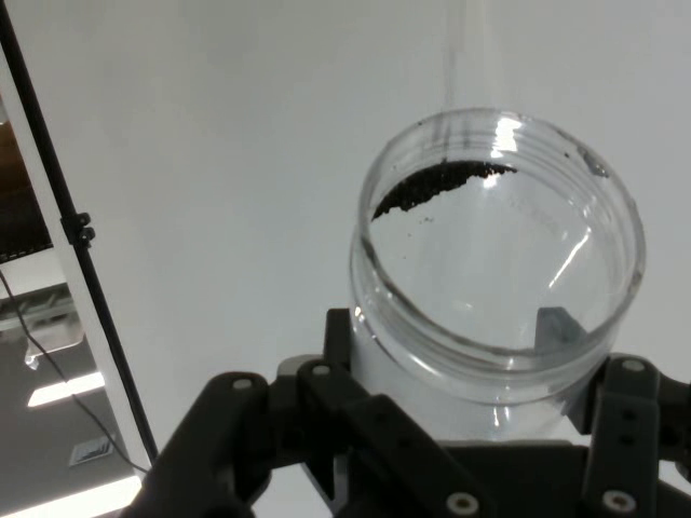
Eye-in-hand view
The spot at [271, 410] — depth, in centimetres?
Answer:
13.9 cm or so.
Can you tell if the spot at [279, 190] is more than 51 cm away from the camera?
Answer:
yes
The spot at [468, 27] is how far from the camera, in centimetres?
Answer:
Depth: 95.2 cm.
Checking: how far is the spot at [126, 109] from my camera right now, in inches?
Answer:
Estimated at 38.8 in.
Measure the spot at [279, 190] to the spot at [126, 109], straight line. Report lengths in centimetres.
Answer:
That's roughly 25.5 cm.
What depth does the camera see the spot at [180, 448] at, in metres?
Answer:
Around 0.115 m.
